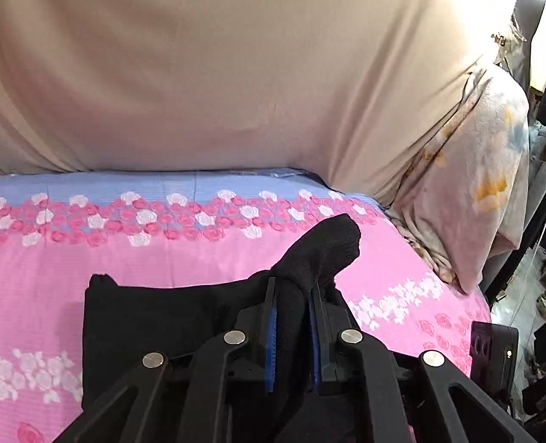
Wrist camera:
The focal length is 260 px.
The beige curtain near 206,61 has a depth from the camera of 348 millimeters.
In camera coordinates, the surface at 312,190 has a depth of 668 millimeters.
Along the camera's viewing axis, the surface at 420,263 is 556 millimeters out.
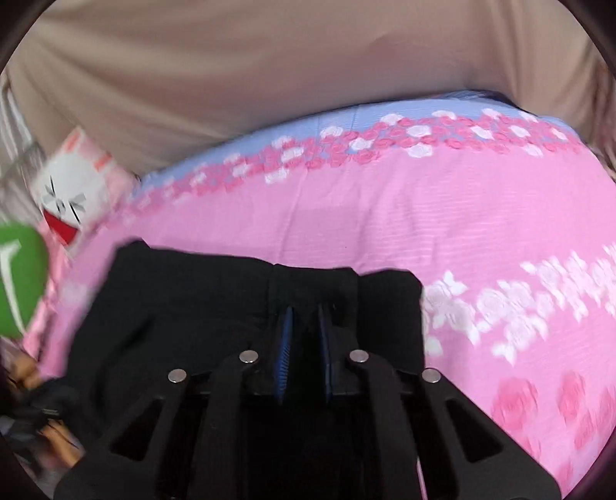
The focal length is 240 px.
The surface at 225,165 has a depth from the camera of 410 millimeters.
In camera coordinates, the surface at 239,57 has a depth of 277 millimeters.
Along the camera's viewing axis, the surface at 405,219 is 203 millimeters out.
